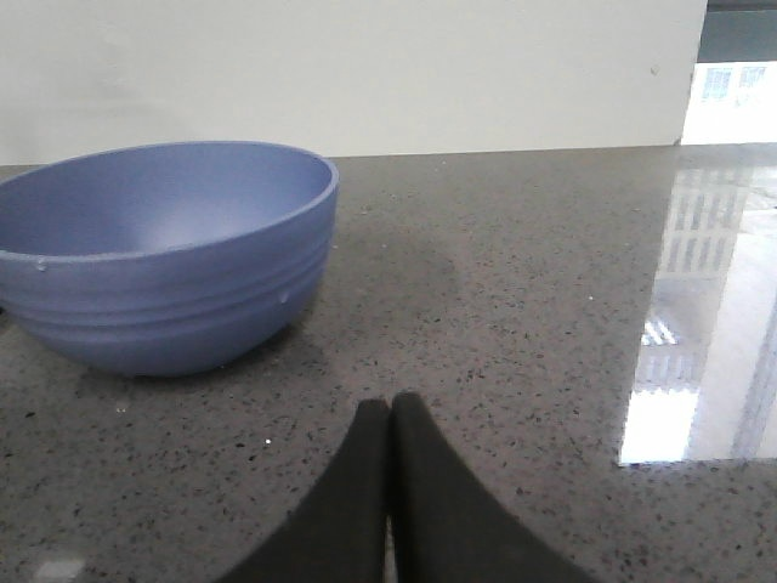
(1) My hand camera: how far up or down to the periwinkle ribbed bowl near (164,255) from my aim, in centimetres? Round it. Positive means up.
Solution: 1
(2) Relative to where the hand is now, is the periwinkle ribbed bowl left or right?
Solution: left
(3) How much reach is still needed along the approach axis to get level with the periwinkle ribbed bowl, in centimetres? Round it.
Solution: 8
